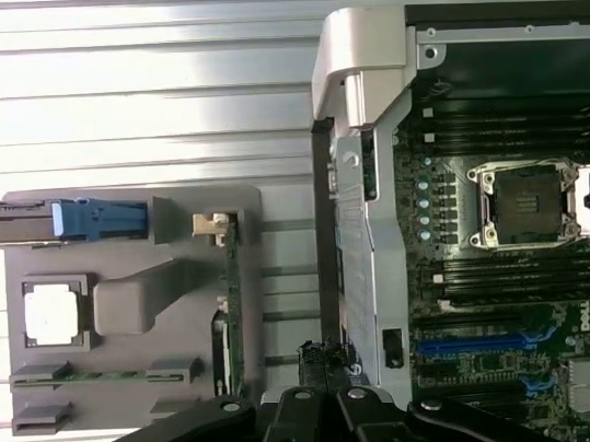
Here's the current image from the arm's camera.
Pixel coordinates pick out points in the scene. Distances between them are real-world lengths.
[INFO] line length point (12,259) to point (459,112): 40 cm
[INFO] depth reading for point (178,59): 38 cm
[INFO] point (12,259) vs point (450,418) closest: point (450,418)
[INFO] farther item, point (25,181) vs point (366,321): point (25,181)
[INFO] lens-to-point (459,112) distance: 36 cm
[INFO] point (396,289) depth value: 21 cm
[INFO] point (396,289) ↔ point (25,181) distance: 34 cm
